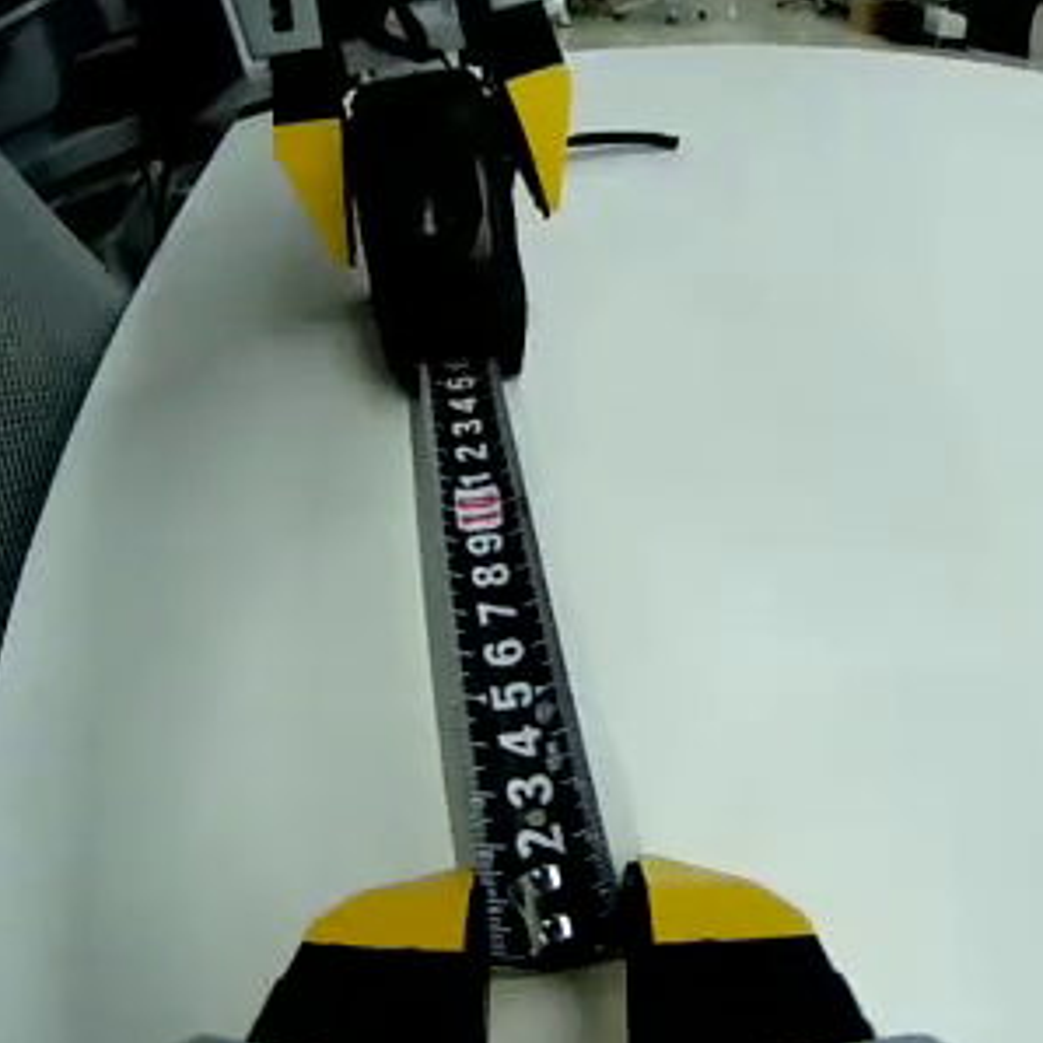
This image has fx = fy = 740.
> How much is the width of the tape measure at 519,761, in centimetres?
Approximately 2.5 cm.
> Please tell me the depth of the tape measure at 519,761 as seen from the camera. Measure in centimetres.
Approximately 13.0 cm.
